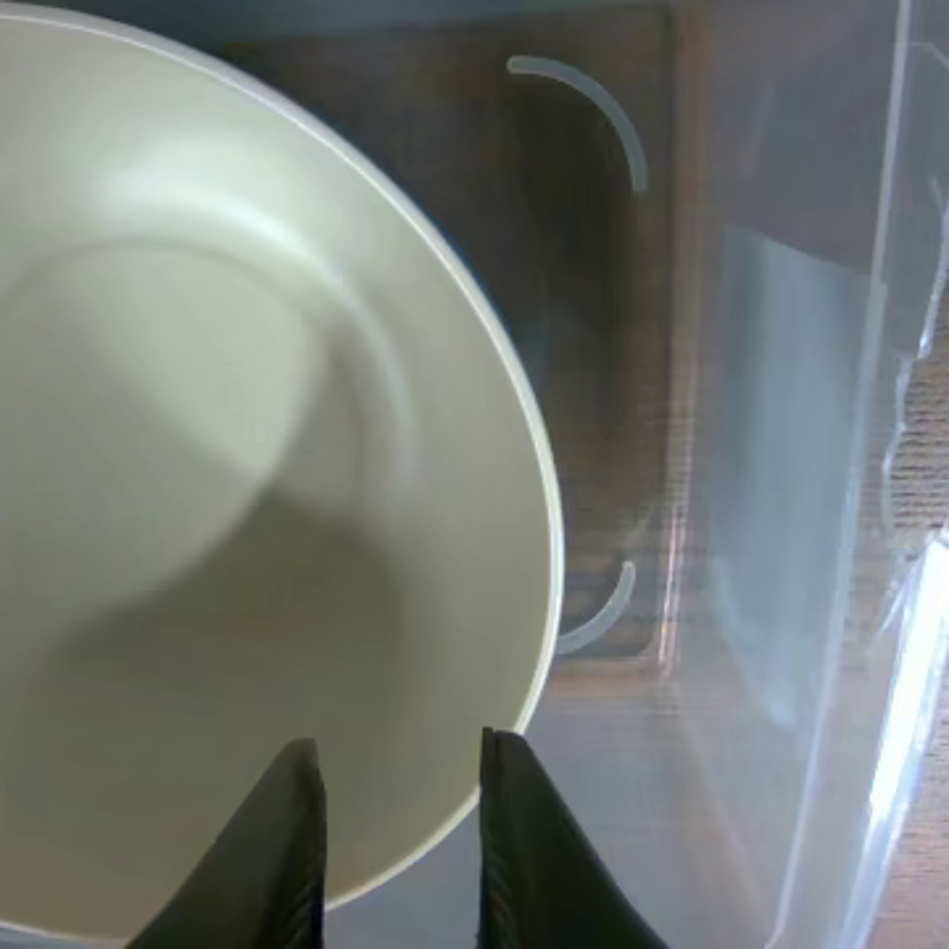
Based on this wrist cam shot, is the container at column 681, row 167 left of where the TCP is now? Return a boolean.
False

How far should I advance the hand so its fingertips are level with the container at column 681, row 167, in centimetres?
Approximately 12.1 centimetres.

